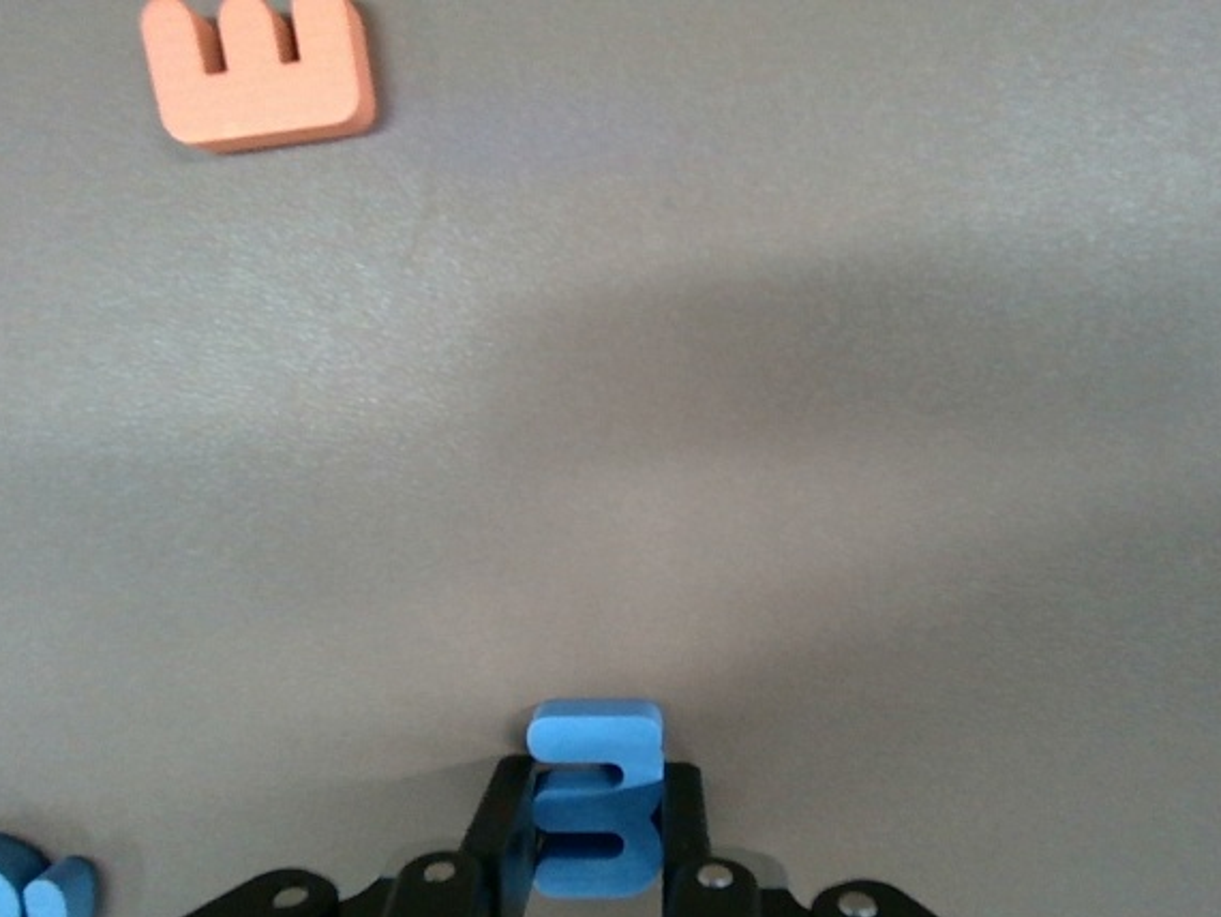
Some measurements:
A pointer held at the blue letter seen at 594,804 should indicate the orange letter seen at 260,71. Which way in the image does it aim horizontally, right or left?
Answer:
left
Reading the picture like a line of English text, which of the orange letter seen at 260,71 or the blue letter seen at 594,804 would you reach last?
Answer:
the blue letter
